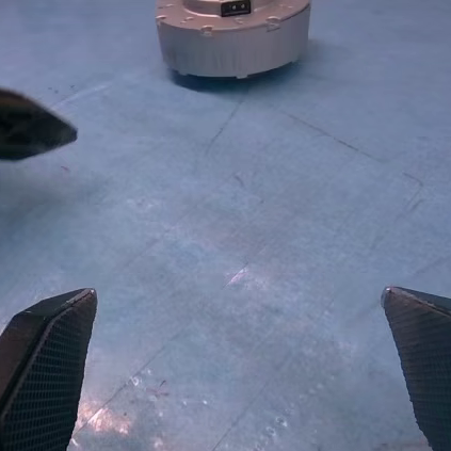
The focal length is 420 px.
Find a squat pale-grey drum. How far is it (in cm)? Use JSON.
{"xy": [232, 34], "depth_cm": 22.8}
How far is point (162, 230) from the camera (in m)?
0.182
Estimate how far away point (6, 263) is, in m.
0.178
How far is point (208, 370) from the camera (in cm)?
13.4
